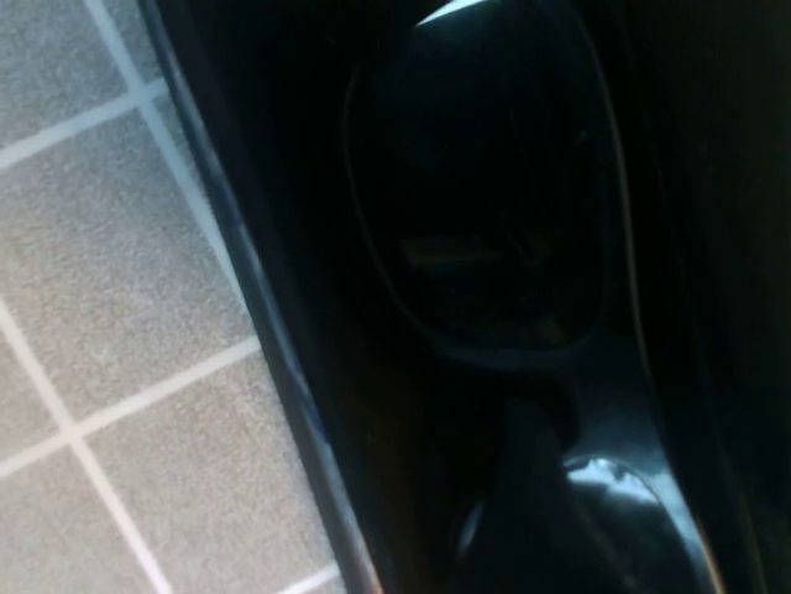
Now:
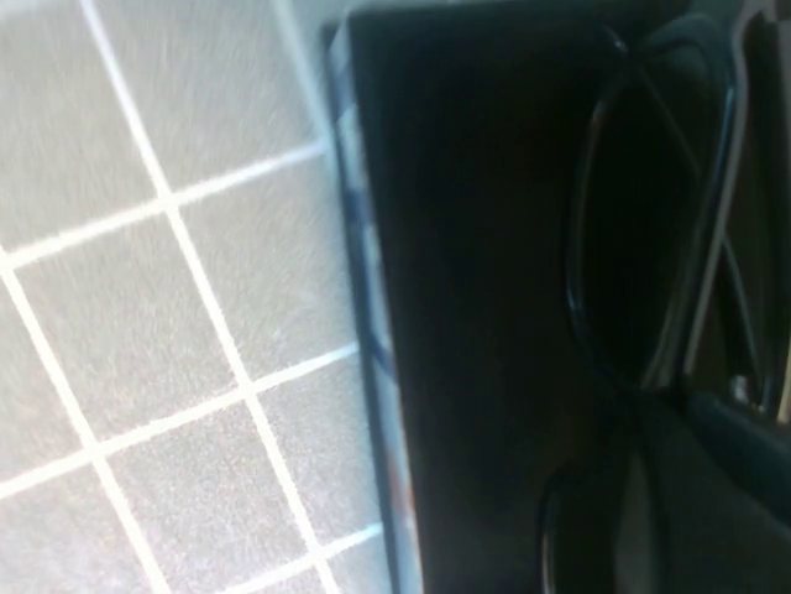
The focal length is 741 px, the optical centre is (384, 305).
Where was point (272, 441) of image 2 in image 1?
[115, 498]
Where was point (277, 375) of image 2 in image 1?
[111, 410]
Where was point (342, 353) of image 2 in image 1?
[200, 372]
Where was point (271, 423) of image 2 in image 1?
[111, 475]
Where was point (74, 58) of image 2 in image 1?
out of view
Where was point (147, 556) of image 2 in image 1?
out of view
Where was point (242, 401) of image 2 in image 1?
[67, 448]
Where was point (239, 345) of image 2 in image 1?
[52, 374]
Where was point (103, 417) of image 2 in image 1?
out of view
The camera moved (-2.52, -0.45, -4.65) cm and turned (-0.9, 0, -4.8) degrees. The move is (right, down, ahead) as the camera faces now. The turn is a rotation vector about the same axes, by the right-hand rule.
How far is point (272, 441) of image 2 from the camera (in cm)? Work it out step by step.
Same point in image 1: (115, 498)
Lens distortion: small
With the camera's turn undone = (115, 498) rotated by (0.9, 0, 4.8) degrees = (101, 463)
Shift in x = 101 - 272 = -171 px
Pixels from centre = 101 - 384 = -283 px
Depth = (focal length · move right - pixels from centre · move ahead) / shift = (741 · (-2.52) - (-283) · (-4.65)) / (-171) = (-1867.32 - 1315.95) / (-171) = -3183.27 / (-171) = 18.6 cm
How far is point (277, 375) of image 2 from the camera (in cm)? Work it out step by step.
Same point in image 1: (111, 410)
Lens distortion: small
With the camera's turn undone = (111, 410) rotated by (0.9, 0, 4.8) degrees = (104, 375)
Shift in x = 104 - 277 = -173 px
Pixels from centre = 104 - 384 = -280 px
Depth = (focal length · move right - pixels from centre · move ahead) / shift = (741 · (-2.52) - (-280) · (-4.65)) / (-173) = (-1867.32 - 1302) / (-173) = -3169.32 / (-173) = 18.3 cm
